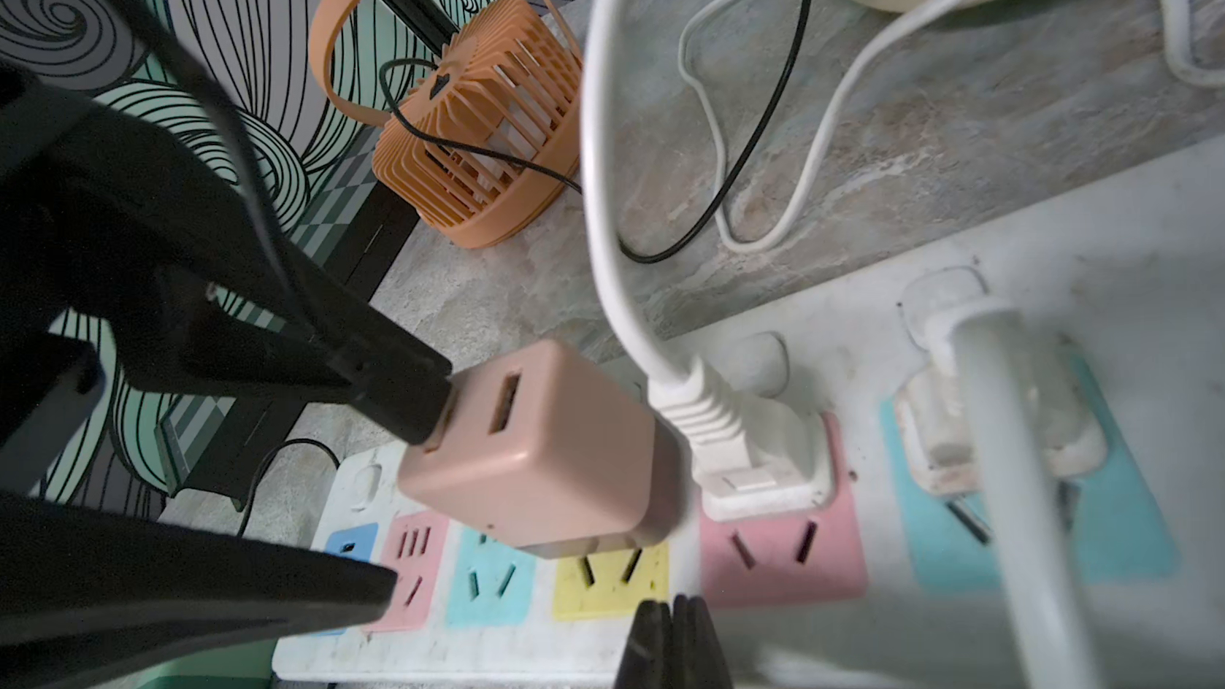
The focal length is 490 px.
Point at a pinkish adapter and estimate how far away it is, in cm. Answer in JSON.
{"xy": [550, 465], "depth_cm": 9.4}
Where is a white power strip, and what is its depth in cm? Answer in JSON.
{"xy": [1187, 264], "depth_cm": 8.5}
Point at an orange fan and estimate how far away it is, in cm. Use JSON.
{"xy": [496, 100], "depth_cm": 26.4}
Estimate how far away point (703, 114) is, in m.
0.248
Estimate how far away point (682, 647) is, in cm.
8.0
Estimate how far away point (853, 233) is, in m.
0.163
